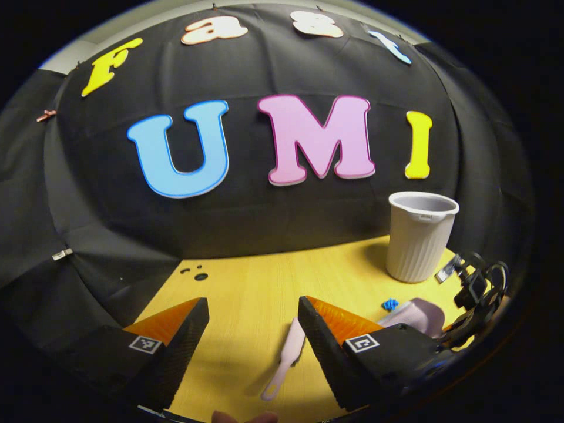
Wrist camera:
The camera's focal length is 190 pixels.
Which has more distance from the camera: the spot at pixel (x=221, y=173) or the spot at pixel (x=248, y=242)? Use a full sentence.
Answer: Looking at the spot at pixel (x=248, y=242) and the spot at pixel (x=221, y=173), the one further back is the spot at pixel (x=248, y=242).
distance from camera to the spot at pixel (x=220, y=318)? Round it. Use a full sentence.
Answer: The spot at pixel (x=220, y=318) appears at a camera distance of 15 in.
Would the spot at pixel (x=110, y=111) be more than 30 in from the camera in this shot? Answer yes or no.
Answer: No.
Give the depth of the spot at pixel (x=210, y=77) relative to the camera. Round it. Use a full sentence.
Answer: The distance from the camera to the spot at pixel (x=210, y=77) is 15 in.
How far is the spot at pixel (x=248, y=190) from where the picture was taken? Round it. Use a full sentence.
Answer: The distance from the camera to the spot at pixel (x=248, y=190) is 21 in.
In this image, is the spot at pixel (x=264, y=158) over 30 in away from the camera? Answer yes or no.
Answer: No.
